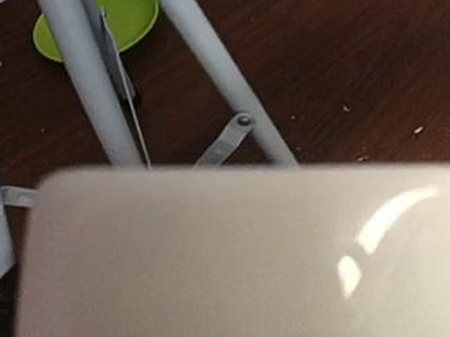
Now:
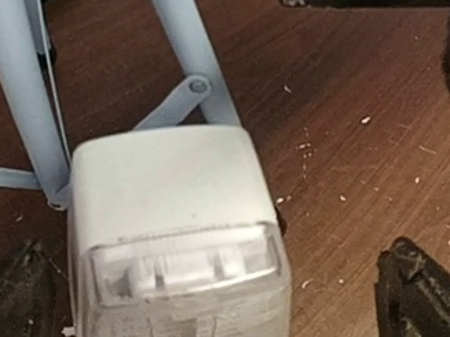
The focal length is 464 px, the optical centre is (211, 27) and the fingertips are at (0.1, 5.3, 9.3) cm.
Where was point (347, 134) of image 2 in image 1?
[401, 145]
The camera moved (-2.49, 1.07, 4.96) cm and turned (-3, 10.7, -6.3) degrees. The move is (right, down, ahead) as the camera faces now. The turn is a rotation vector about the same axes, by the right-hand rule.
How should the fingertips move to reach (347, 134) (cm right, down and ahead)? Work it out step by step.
Match in image 1: (401, 145)
Lens distortion: too large to triangulate
Estimated depth ≈ 33.9 cm
Right of the camera ≈ 10.4 cm
Down from the camera ≈ 8.1 cm
Offset = (right, down, depth) - fingertips = (10.4, 8.1, 33.9) - (0.1, 5.3, 9.3) = (10.3, 2.8, 24.6) cm
Is that point where the fingertips would close? no
